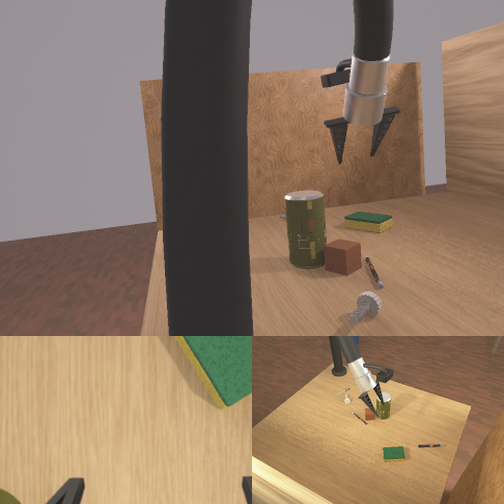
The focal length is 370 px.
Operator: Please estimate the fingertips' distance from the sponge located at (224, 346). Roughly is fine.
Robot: 180 millimeters
